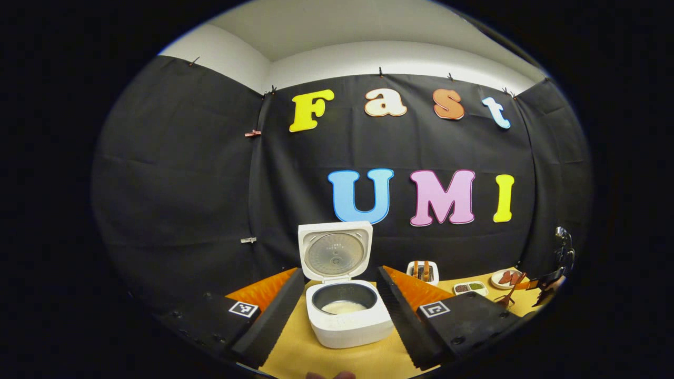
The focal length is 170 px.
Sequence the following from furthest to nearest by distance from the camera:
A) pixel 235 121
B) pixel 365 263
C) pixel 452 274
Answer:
pixel 235 121, pixel 452 274, pixel 365 263

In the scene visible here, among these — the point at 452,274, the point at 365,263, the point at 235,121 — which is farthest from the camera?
the point at 235,121

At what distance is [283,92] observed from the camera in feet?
3.072

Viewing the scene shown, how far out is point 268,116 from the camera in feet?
3.122

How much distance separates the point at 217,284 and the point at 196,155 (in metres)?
0.754

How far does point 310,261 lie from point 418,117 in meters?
0.877

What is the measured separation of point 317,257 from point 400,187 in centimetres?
52.0

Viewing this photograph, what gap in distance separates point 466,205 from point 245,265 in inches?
48.83

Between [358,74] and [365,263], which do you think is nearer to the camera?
[365,263]

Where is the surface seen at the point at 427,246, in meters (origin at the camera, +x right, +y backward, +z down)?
(0.437, -0.697, 0.305)

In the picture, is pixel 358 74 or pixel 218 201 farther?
pixel 358 74

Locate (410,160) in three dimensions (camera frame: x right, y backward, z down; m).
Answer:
(0.348, -0.744, -0.169)

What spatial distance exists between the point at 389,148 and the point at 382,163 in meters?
0.096

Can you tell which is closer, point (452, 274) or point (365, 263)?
point (365, 263)

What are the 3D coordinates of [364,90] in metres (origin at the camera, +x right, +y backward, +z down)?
(0.152, -0.796, -0.653)

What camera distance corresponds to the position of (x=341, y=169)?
82.5 centimetres

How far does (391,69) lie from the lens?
30.12 inches

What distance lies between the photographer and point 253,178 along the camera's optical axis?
0.918m

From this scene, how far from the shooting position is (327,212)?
84.8 cm

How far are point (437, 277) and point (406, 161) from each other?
0.590 m

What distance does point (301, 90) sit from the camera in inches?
35.42

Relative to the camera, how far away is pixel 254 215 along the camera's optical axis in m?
0.894

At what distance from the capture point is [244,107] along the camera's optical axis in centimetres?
84.7
